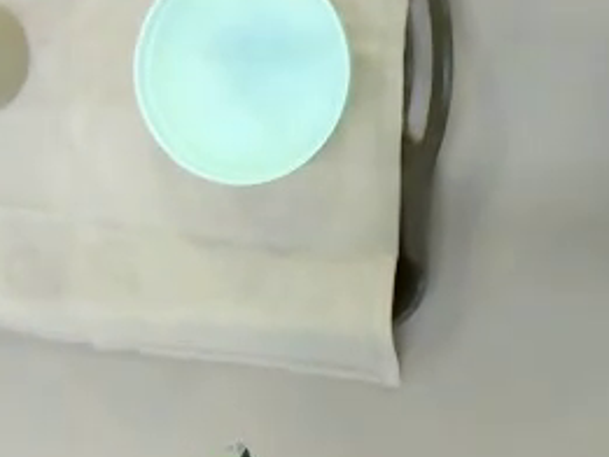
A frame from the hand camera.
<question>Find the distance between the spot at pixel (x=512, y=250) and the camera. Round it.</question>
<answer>45 centimetres</answer>
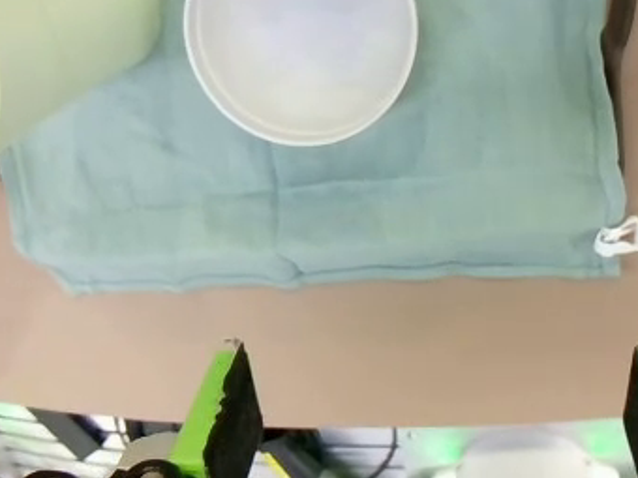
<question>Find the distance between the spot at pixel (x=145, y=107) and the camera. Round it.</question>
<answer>40 centimetres</answer>
